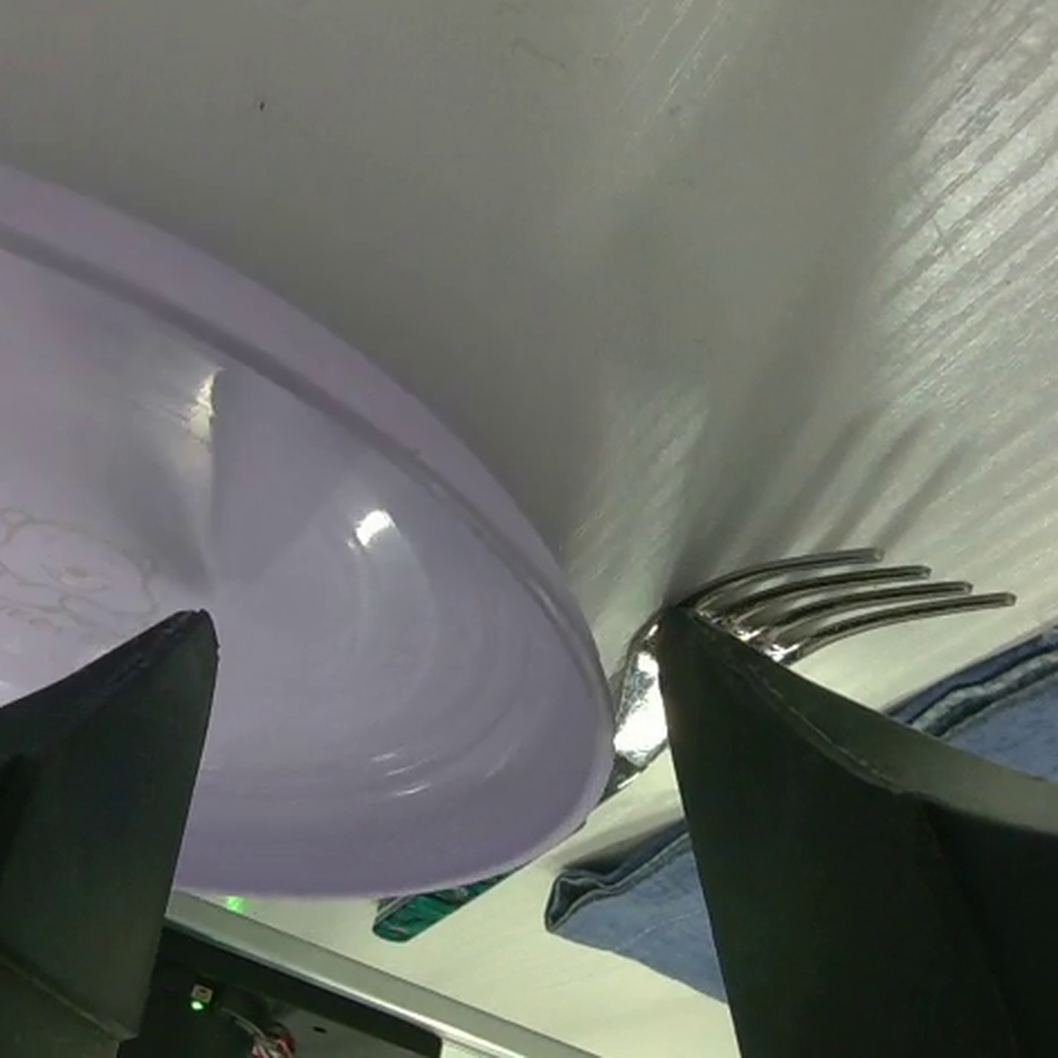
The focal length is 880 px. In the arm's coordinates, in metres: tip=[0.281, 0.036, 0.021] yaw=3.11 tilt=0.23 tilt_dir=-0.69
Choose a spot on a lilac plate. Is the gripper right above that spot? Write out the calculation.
Lilac plate: pixel (7, 430)
Spot straight below the gripper: (432, 633)
Gap right in the picture ≈ -0.066 m
Gap up in the picture ≈ 0.035 m
Picture right, in the arm's axes = (cos(yaw), sin(yaw)) = (cos(3.11), sin(3.11)) = (-1.000, 0.032)
Picture up, in the arm's axes = (-sin(yaw), cos(yaw)) = (-0.032, -1.000)
Move = gap right · picture right + gap up · picture up = -0.066 · (-1.000, 0.032) + 0.035 · (-0.032, -1.000) = (0.065, -0.037) m
Target = tip + move = (0.281, 0.036) + (0.065, -0.037) = (0.346, -0.001) m
Distance to move = √(0.065² + (-0.037)²) = 0.075 m
Lined up (within 0.02 m)? 0.075 ≥ 0.02, so no
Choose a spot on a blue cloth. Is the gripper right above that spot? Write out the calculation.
Blue cloth: pixel (1047, 708)
Spot straight below the gripper: (432, 633)
Gap right in the picture ≈ 0.100 m
Gap up in the picture ≈ -0.005 m
Picture right, in the arm's axes = (cos(yaw), sin(yaw)) = (cos(3.11), sin(3.11)) = (-1.000, 0.032)
Picture up, in the arm's axes = (-sin(yaw), cos(yaw)) = (-0.032, -1.000)
Move = gap right · picture right + gap up · picture up = 0.100 · (-1.000, 0.032) + (-0.005) · (-0.032, -1.000) = (-0.100, 0.008) m
Target = tip + move = (0.281, 0.036) + (-0.100, 0.008) = (0.181, 0.044) m
Distance to move = √((-0.100)² + 0.008²) = 0.100 m
Lined up (within 0.02 m)? 0.100 ≥ 0.02, so no
